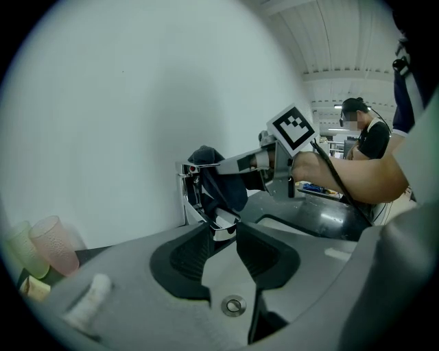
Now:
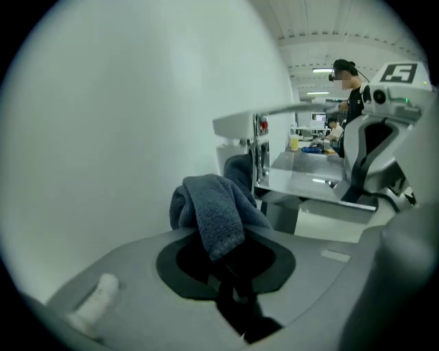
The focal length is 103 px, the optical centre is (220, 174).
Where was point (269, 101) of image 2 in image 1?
hidden
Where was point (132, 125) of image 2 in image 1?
[144, 155]
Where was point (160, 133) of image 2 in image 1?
[156, 161]
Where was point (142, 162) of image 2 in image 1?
[145, 172]
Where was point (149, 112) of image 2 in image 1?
[153, 150]
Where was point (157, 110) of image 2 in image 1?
[157, 149]
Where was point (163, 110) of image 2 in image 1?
[160, 149]
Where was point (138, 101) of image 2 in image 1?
[148, 144]
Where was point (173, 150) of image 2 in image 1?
[161, 170]
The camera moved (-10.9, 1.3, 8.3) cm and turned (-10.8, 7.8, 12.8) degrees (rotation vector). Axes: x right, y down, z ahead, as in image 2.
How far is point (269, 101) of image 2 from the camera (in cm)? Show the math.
In image 1: hidden, so can't triangulate
Depth ~ 35.8 cm
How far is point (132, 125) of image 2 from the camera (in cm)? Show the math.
In image 1: (144, 155)
Lens distortion: too large to triangulate
Depth ~ 7.2 cm
